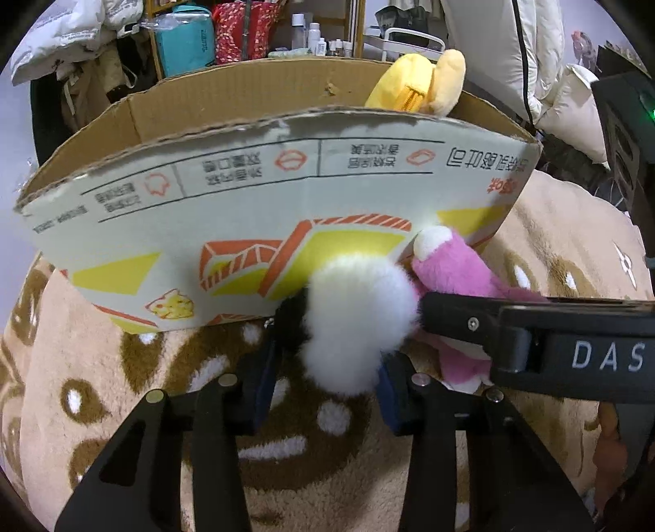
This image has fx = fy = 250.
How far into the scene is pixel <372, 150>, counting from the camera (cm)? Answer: 6.5
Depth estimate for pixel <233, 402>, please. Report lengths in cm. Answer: 7.0
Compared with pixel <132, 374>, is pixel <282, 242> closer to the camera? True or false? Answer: true
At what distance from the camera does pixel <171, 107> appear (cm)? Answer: 13.8
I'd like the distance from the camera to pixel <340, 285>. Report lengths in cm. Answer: 9.8
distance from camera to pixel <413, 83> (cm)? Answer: 10.9
